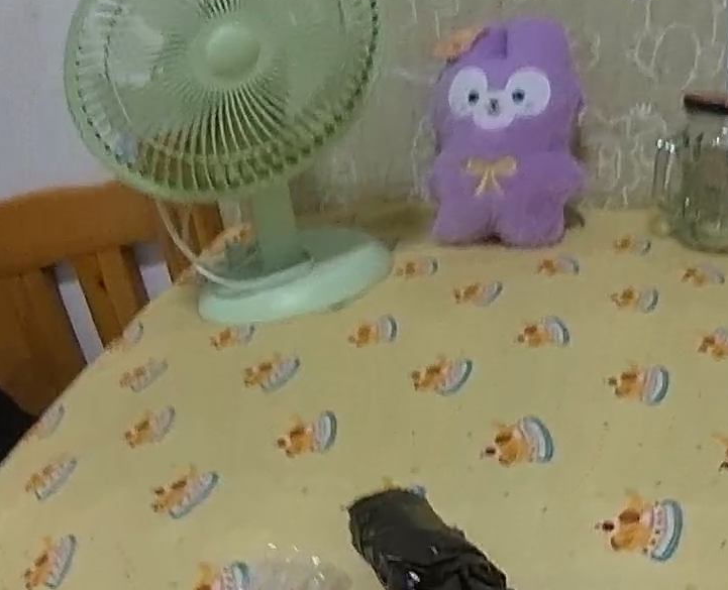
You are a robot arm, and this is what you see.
farther from camera (the purple plush toy vs point column 294, row 357)	The purple plush toy.
the wooden chair depth	82.3 centimetres.
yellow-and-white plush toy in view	N.
green desk fan position in the image	column 227, row 77
